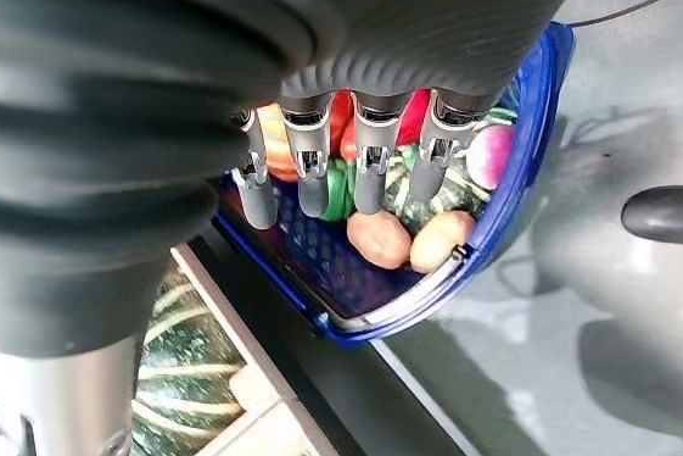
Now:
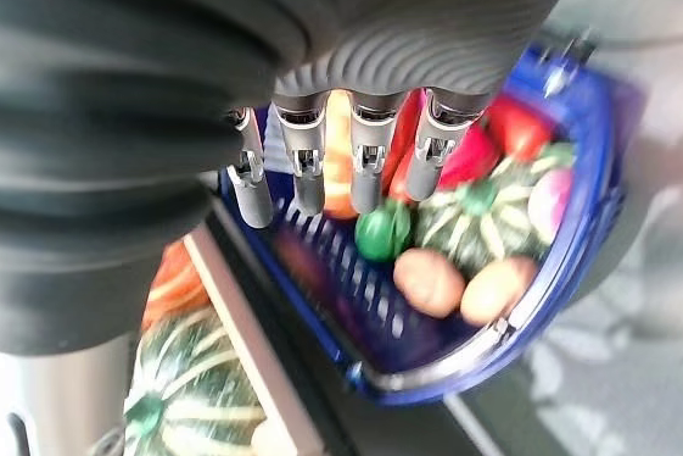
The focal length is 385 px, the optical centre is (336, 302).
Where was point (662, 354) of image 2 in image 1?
[566, 297]
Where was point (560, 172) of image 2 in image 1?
[495, 128]
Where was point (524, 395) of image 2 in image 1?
[456, 347]
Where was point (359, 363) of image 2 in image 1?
[325, 311]
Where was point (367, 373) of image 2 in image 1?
[332, 319]
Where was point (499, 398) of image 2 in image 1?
[435, 353]
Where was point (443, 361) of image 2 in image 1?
[410, 295]
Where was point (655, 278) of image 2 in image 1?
[559, 231]
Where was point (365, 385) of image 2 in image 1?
[333, 329]
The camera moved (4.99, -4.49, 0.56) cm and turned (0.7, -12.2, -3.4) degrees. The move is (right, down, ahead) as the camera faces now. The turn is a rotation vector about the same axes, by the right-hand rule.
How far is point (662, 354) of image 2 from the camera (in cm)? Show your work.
Match in image 1: (566, 297)
Lens distortion: small
Corrected for the turn = (566, 297) rotated by (-0.7, 12.2, 3.4) degrees = (695, 320)
Shift in y = 320 − 354 = -34 px
Pixels from centre = 320 − 302 = 18 px
Depth = (focal length × move down − pixels from centre × move ahead) / shift = (385 × (-4.49) − 18 × 0.56) / (-34) = (-1728.65 − 10.08) / (-34) = -1738.73 / (-34) = 51.1 cm
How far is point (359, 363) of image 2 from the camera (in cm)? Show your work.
Match in image 1: (325, 311)
Lens distortion: small
Corrected for the turn = (325, 311) rotated by (-0.7, 12.2, 3.4) degrees = (407, 318)
Shift in x = 407 − 359 = 48 px
Pixels from centre = 407 − 336 = 71 px
Depth = (focal length × move right − pixels from centre × move ahead) / shift = (385 × 4.99 − 71 × 0.56) / 48 = (1921.15 − 39.76) / 48 = 1881.39 / 48 = 39.2 cm
